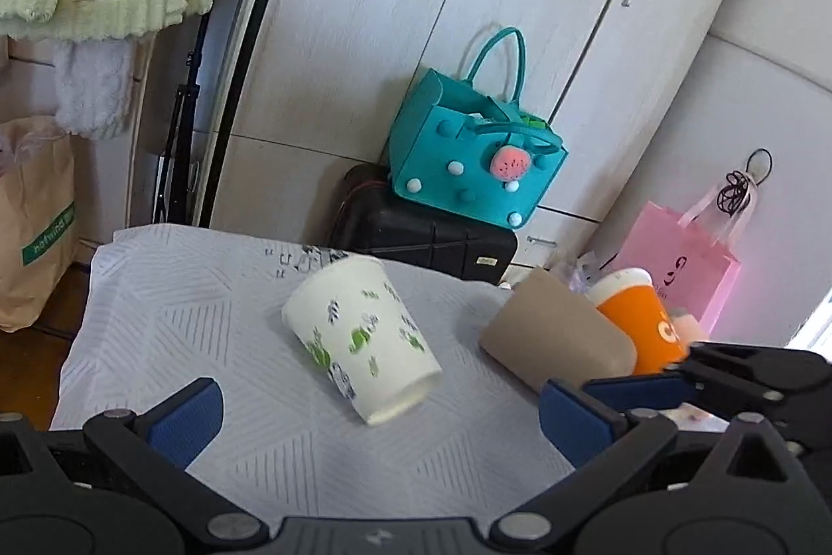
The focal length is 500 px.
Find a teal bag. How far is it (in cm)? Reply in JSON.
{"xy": [470, 157], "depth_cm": 81.9}
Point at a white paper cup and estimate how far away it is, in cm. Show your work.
Position in the image: (361, 340)
Edges: (318, 366), (409, 311)
Size in the image = √((409 - 318)² + (366 - 311)²) = 106 px
Actual size ≈ 5.9 cm
Depth = focal length × actual size / size in the image = 500 × 5.9 / 106 = 27.8 cm
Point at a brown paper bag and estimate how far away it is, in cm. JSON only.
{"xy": [5, 230], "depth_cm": 66.5}
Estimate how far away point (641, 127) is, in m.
1.098
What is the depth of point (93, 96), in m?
0.746
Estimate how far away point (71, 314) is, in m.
0.997
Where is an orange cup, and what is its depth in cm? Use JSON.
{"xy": [639, 322], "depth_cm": 37.7}
